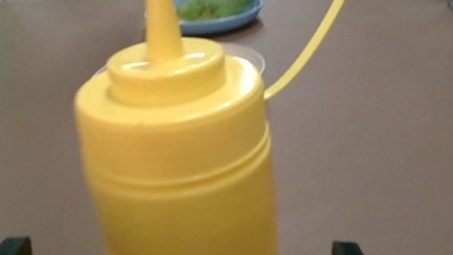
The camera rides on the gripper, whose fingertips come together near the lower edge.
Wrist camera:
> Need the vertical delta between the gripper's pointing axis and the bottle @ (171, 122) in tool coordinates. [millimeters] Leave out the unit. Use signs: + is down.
-47
